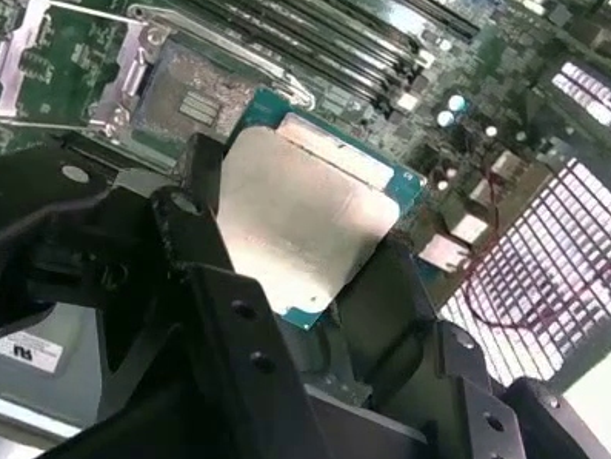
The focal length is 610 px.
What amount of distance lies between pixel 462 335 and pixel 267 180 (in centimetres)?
5.5

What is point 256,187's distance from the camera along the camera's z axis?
0.143m

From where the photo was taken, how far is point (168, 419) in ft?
0.243

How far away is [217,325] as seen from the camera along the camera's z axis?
8.2 cm

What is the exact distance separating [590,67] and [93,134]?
0.803ft

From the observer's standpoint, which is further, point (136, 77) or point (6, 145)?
point (6, 145)

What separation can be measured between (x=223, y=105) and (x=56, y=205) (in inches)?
8.94

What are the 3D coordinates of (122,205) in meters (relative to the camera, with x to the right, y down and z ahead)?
(-0.035, -0.005, 0.113)

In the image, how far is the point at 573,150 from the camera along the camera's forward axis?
301mm

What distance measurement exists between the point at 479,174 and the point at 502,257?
4.8cm

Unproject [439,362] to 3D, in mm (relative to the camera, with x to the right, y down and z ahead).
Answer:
(24, 24, 114)

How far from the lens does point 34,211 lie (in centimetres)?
9.0

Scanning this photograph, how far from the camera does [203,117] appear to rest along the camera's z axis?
31.7cm

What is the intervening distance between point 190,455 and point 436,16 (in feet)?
0.891

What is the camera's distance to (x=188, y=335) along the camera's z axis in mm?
86

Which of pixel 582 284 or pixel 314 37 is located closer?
pixel 582 284

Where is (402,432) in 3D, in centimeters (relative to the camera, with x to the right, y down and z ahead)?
(1.5, 3.2, 9.6)

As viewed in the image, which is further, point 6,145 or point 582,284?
point 6,145

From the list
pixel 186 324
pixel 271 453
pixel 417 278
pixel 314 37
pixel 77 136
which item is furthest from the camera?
pixel 77 136

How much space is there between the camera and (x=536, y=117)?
12.73 inches

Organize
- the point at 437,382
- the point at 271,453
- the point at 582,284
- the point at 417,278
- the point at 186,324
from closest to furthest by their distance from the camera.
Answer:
the point at 271,453 → the point at 186,324 → the point at 437,382 → the point at 417,278 → the point at 582,284

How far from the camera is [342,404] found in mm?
94

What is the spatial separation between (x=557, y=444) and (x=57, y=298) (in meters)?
0.090
